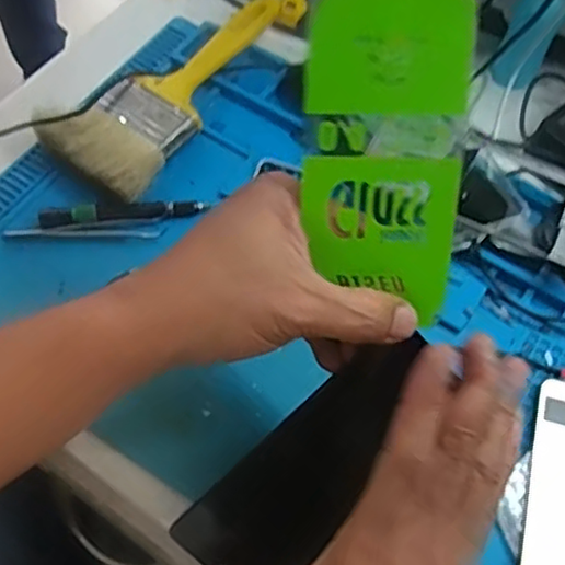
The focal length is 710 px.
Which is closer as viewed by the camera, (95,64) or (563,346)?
(563,346)

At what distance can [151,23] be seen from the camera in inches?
23.37

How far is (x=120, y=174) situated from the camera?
1.578ft

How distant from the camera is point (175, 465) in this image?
1.385 feet

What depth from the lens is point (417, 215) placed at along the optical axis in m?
0.338

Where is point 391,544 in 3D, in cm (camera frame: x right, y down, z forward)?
(4.7, 11.4, 30.6)

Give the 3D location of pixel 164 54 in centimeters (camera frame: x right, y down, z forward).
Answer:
(-9.5, -18.1, 57.5)

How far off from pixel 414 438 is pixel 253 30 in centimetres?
37.6

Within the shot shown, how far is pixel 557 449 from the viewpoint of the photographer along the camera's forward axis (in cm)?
42.5

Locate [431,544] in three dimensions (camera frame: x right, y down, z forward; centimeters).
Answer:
(6.5, 11.6, 31.3)

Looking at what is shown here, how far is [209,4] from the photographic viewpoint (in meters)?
0.626

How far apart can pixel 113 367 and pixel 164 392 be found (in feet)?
0.349

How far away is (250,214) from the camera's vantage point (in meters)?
0.329

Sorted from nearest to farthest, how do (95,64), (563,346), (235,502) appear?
(235,502) → (563,346) → (95,64)

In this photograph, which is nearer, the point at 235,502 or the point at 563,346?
the point at 235,502

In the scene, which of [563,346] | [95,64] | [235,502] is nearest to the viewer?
[235,502]

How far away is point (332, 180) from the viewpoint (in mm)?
330

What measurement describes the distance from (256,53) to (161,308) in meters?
0.318

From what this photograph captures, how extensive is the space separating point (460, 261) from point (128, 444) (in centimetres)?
24.9

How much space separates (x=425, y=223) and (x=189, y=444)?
194 millimetres

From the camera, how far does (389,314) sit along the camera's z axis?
1.096 feet

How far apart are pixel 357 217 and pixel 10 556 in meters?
0.500
